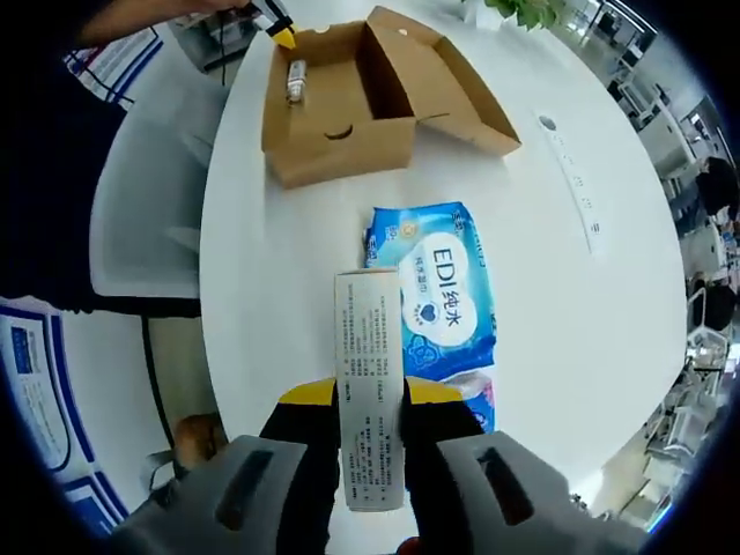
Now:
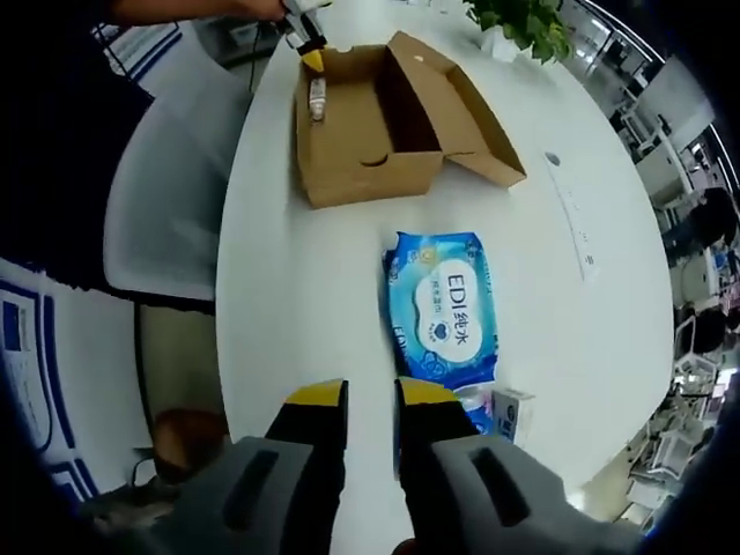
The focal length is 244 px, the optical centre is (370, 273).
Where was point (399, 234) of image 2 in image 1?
[376, 209]
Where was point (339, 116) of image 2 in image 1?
[318, 96]
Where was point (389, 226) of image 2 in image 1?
[367, 202]
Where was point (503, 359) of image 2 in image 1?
[501, 339]
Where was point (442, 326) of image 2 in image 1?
[429, 307]
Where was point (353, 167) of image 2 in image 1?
[323, 140]
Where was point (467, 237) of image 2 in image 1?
[453, 207]
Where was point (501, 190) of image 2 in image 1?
[495, 160]
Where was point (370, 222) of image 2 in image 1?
[349, 200]
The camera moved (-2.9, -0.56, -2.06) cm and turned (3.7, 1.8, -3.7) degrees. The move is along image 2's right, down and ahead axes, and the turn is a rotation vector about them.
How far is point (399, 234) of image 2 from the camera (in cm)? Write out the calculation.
Same point in image 1: (376, 209)
Lens distortion: small
Without the rotation = (376, 209) rotated by (-3.7, -1.8, 3.7) degrees = (372, 226)
Shift in x = 372 - 399 = -27 px
Pixels from centre = 372 - 370 = 2 px
Depth = (focal length × move right - pixels from centre × move ahead) / shift = (244 × (-2.9) - 2 × (-2.06)) / (-27) = (-707.6 - (-4.12)) / (-27) = -703.48 / (-27) = 26.1 cm
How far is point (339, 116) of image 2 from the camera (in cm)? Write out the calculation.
Same point in image 1: (318, 96)
Lens distortion: too large to triangulate
Estimated depth ≈ 34.3 cm
